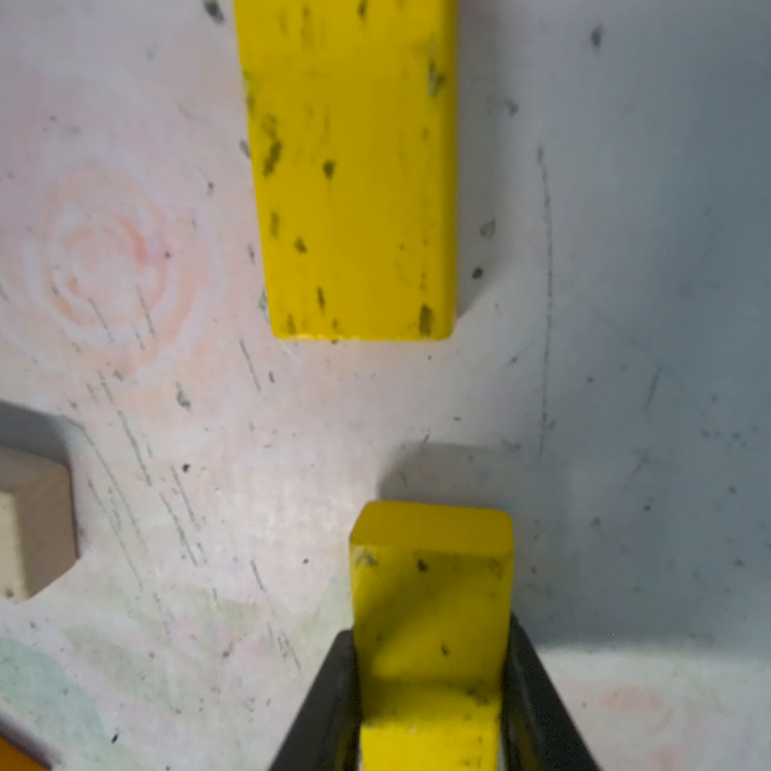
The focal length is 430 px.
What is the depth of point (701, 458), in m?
0.079
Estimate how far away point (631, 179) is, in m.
0.068
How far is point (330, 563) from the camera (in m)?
0.100
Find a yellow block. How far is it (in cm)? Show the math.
Pixel: (347, 65)
Opposite edges: (253, 169), (455, 169)
Apparent size = 455 − 253 = 202 px
Actual size ≈ 3.0 cm
Distance = focal length × actual size ÷ apparent size = 430 × 3.0 ÷ 202 = 6.4 cm
